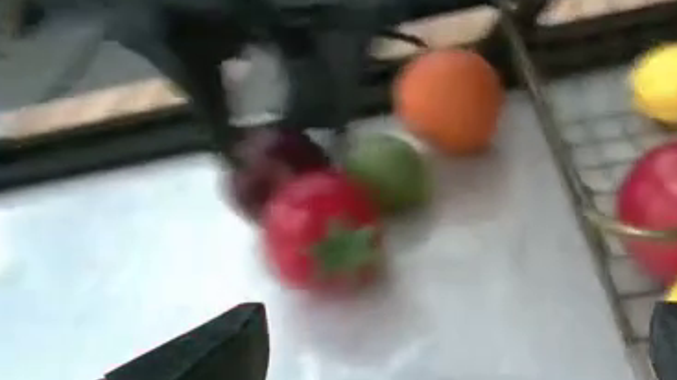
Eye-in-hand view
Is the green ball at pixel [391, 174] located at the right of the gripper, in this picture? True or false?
False.

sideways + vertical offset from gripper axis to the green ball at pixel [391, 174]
Left by 1.9 cm, then down by 4.1 cm.

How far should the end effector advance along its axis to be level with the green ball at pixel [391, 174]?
Approximately 26.8 cm.

